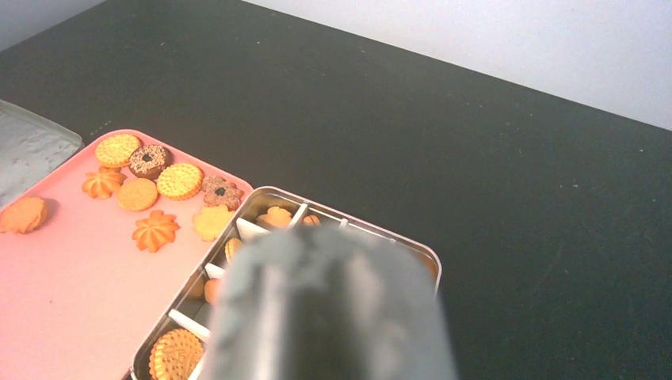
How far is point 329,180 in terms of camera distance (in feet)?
1.313

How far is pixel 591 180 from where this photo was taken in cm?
42.3

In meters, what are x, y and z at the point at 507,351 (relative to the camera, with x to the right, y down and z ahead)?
(0.153, 0.140, 0.296)

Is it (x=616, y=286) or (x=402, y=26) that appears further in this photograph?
(x=402, y=26)

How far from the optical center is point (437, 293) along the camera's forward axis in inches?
12.73

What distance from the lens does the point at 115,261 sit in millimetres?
324

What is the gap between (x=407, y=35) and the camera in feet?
1.921

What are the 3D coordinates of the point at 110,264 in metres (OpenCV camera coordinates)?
(-0.210, 0.069, 0.322)

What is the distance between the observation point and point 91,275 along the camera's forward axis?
12.38 inches

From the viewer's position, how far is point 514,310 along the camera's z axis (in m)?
0.318

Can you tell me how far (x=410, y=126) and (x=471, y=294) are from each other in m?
0.234

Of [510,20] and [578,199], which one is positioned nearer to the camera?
[578,199]

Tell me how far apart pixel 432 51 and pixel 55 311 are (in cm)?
61.1

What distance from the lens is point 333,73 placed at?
0.528 meters

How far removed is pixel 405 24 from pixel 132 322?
0.565m

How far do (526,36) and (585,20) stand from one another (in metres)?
0.071

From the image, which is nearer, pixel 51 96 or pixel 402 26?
pixel 51 96

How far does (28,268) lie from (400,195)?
375mm

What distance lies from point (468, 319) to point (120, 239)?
1.125 feet

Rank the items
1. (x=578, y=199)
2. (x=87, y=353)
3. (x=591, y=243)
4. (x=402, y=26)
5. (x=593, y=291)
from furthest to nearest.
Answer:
(x=402, y=26) > (x=578, y=199) > (x=591, y=243) > (x=593, y=291) > (x=87, y=353)

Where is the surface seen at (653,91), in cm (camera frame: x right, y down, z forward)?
(45.9, -14.2, 48.6)

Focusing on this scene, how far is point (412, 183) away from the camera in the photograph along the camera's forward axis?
1.327 ft

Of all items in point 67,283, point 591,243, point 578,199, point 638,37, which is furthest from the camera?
point 638,37
